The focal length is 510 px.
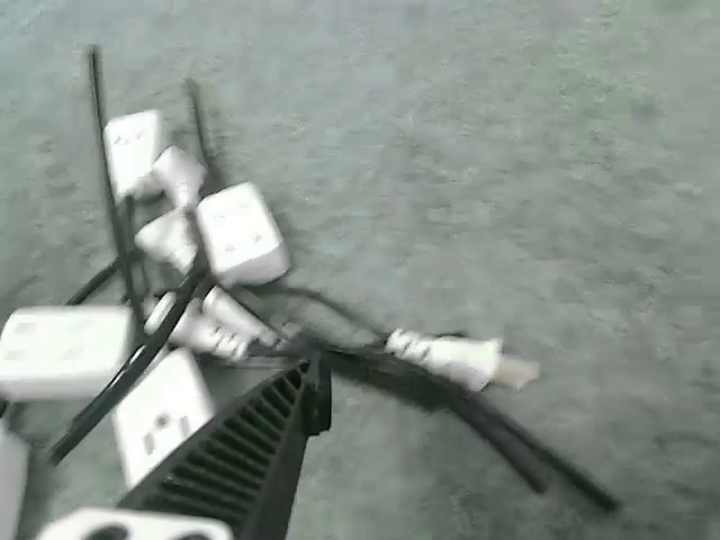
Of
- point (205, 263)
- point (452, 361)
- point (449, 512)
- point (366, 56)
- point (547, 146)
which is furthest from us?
point (366, 56)

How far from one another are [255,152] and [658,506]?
235 mm

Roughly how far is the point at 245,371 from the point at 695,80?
0.29 meters

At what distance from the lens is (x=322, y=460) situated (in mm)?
180

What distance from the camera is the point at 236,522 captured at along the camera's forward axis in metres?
0.08

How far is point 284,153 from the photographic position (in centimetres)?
27.1

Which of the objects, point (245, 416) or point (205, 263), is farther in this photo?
point (205, 263)

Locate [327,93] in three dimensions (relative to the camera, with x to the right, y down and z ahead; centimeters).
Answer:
(-2.5, -10.4, 29.9)

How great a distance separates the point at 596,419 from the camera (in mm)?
181

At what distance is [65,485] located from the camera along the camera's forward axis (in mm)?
182

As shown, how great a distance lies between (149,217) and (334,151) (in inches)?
3.92

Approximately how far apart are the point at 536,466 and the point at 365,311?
86 mm

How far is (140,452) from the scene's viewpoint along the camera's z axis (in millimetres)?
165

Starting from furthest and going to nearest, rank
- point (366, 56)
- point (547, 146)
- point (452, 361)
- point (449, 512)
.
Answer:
point (366, 56), point (547, 146), point (452, 361), point (449, 512)

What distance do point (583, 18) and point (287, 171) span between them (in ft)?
0.72

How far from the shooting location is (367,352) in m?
0.20

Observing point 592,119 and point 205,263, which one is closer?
point 205,263

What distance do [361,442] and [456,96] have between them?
202 millimetres

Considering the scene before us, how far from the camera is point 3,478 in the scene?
172mm

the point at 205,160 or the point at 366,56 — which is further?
the point at 366,56

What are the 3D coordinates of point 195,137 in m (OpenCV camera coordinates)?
(-0.096, -0.074, 0.281)

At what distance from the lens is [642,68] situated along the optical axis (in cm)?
29.5

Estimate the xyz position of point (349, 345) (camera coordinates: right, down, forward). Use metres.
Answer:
(-0.008, 0.030, 0.203)
